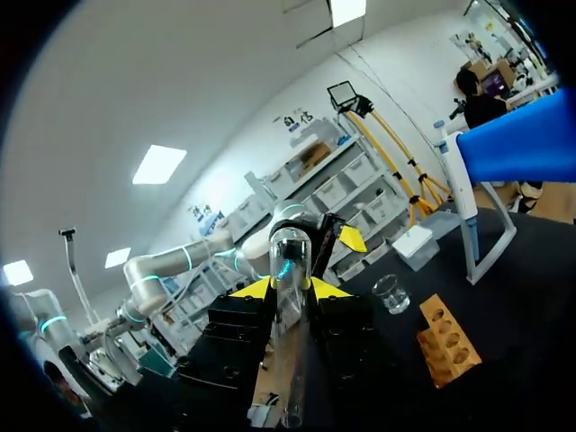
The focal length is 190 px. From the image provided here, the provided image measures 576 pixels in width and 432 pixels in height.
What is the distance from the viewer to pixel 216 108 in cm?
184.5

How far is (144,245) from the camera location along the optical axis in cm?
318.3

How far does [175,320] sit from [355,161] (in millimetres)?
4090

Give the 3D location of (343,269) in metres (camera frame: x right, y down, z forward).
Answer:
(0.572, 0.655, 1.975)

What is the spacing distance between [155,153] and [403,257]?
7.642 feet

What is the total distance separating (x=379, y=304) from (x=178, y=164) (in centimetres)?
267.3

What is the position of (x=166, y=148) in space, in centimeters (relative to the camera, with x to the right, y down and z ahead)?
(-143.2, -70.5, 176.4)

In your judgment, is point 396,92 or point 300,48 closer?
point 300,48

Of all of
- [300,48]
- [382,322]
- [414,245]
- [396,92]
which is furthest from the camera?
[396,92]

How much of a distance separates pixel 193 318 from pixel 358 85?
4588 millimetres

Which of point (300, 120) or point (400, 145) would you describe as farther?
point (300, 120)

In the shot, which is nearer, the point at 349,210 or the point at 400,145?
the point at 400,145

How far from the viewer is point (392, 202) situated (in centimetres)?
187.3

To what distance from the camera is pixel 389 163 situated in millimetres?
1541

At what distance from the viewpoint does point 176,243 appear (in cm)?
305.5

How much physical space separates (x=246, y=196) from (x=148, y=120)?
5.394 ft

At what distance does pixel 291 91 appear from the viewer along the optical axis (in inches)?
90.25

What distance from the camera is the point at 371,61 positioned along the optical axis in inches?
76.88

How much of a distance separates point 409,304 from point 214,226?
284.2cm

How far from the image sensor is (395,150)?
79.01 inches

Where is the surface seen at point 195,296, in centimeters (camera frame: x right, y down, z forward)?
(-147.5, 133.0, 244.4)

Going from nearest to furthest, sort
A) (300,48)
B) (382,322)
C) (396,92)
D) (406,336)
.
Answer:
1. (406,336)
2. (382,322)
3. (300,48)
4. (396,92)

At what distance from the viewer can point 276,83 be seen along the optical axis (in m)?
2.10
